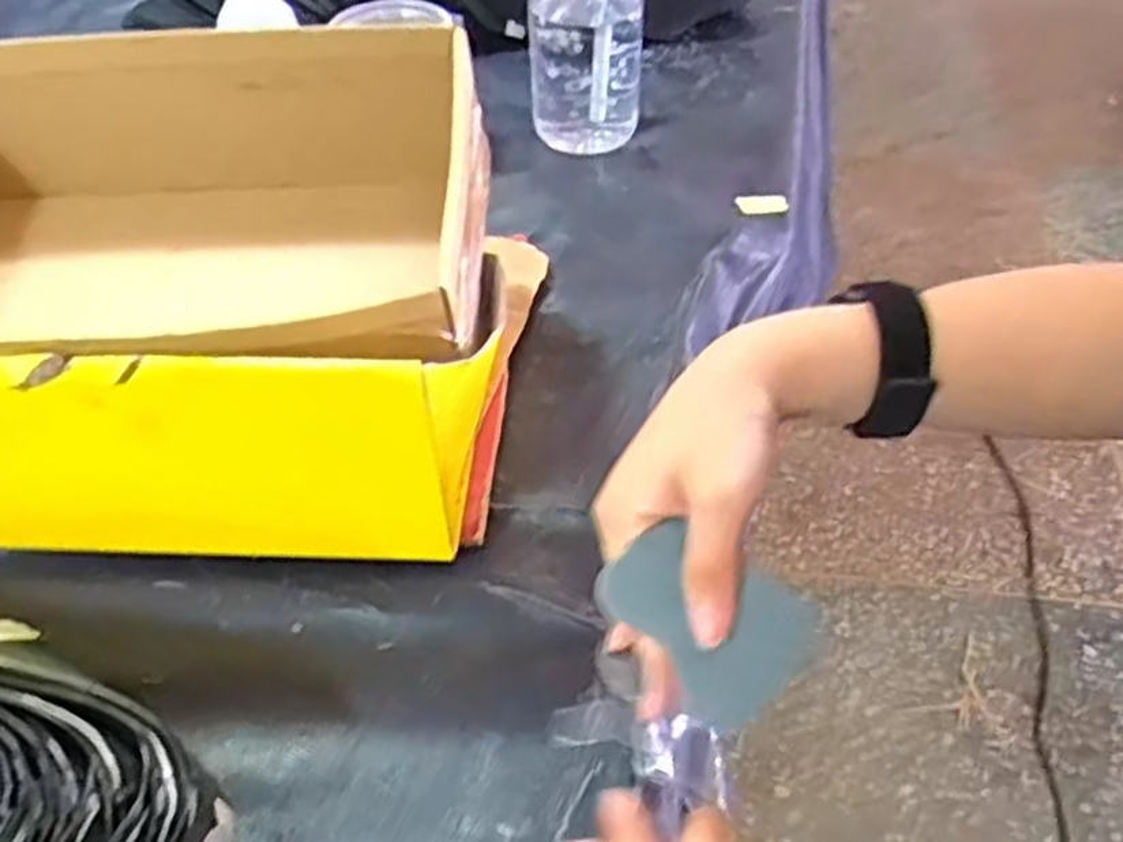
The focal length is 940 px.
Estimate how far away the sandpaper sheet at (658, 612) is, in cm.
35.5
